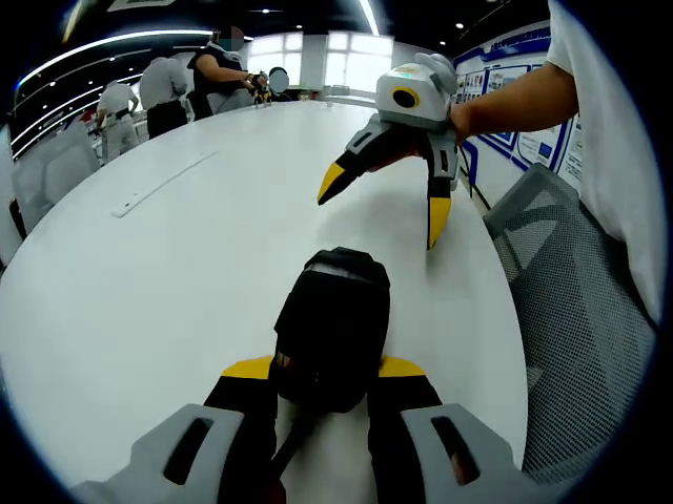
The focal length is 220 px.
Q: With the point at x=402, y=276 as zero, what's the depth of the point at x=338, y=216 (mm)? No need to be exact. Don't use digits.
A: Sixty-five millimetres
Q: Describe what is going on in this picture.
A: A gripper with yellow-tipped fingers is holding a black object over a white table. Another gripper with yellow tips is being held by a person on the right. Several other people are in the background of a room with bright windows and ceiling lights.
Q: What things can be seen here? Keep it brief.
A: Grippers, a black object, a white table, a mesh chair, people, windows, wall posters
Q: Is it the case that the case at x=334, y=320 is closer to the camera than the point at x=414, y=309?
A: Yep
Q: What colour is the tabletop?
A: The tabletop is white.
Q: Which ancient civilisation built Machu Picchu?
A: The Inca
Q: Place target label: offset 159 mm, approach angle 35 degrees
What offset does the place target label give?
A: The label gives an offset of 159 mm.
